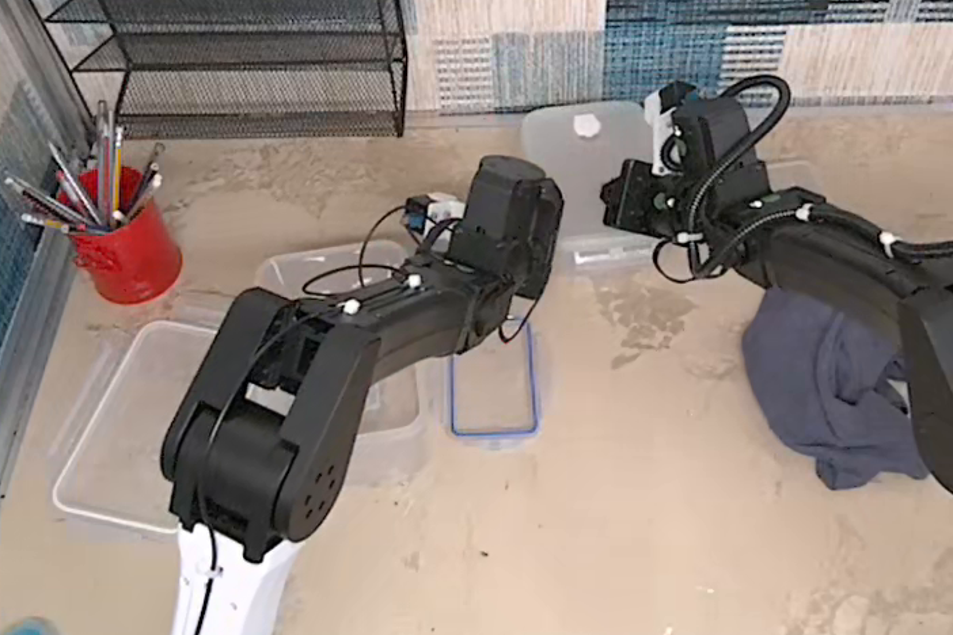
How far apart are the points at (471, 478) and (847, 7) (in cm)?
66.9
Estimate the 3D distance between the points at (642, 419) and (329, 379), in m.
0.472
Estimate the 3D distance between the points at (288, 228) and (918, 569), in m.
0.708
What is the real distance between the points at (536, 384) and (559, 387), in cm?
2.4
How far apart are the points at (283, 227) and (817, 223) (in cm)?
60.7
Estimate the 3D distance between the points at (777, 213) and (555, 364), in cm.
32.5
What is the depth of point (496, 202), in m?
0.829
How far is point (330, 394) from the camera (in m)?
0.586
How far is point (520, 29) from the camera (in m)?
1.169
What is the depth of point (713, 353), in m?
1.021
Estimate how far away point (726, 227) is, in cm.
81.6
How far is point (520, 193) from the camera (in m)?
0.841
